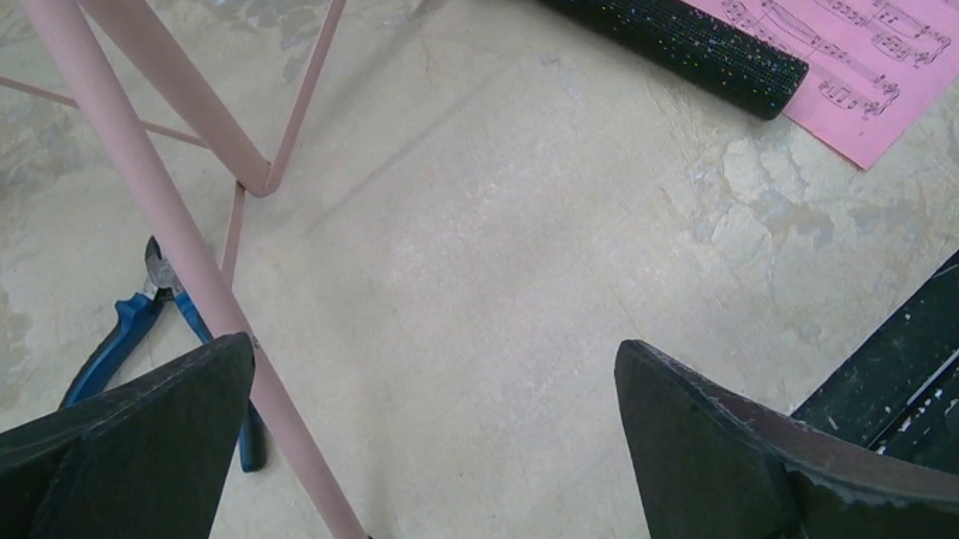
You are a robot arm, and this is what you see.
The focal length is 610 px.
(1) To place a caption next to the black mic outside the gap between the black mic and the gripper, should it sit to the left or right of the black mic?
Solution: right
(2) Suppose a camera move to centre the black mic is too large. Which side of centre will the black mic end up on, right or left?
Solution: left
